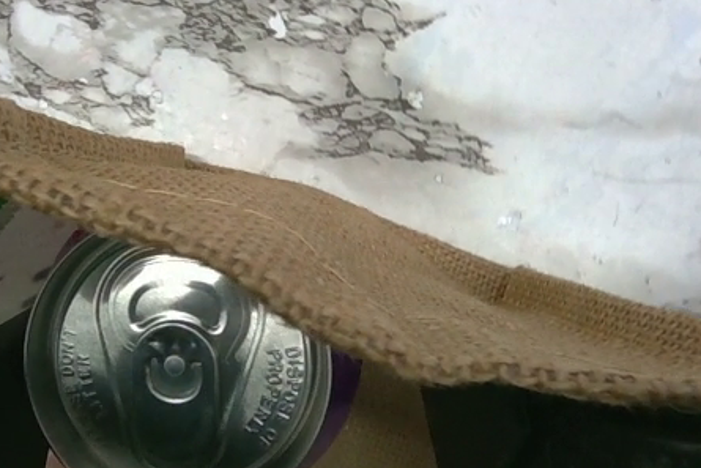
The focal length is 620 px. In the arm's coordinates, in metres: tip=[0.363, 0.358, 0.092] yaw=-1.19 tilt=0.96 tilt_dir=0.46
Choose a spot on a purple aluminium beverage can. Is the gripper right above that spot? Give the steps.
Purple aluminium beverage can: pixel (183, 402)
Going straight down, the gripper lands at: (240, 309)
Error right in the image ≈ -0.004 m
Error up in the image ≈ -0.013 m
Image right, in the arm's axes = (cos(yaw), sin(yaw)) = (cos(-1.19), sin(-1.19)) = (0.372, -0.928)
Image up, in the arm's axes = (-sin(yaw), cos(yaw)) = (0.928, 0.372)
Move = error right × image right + error up × image up = -0.004 × (0.372, -0.928) + (-0.013) × (0.928, 0.372) = (-0.014, -0.001) m
Goal = tip + move = (0.363, 0.358) + (-0.014, -0.001) = (0.349, 0.357) m
Distance to move = √((-0.014)² + (-0.001)²) = 0.014 m
Lined up (within 0.02 m)? 0.014 < 0.02, so yes
